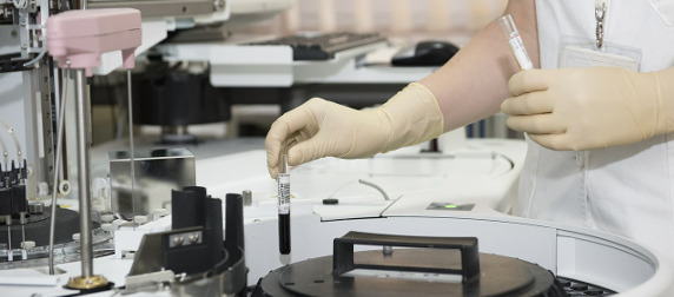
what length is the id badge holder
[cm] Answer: 9 centimeters
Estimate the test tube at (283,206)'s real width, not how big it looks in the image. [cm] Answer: 1 centimeter
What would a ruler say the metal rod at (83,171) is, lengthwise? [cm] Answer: 17 centimeters
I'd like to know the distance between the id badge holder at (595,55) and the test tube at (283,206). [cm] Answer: 43 centimeters
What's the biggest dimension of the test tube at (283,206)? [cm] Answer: 10 centimeters
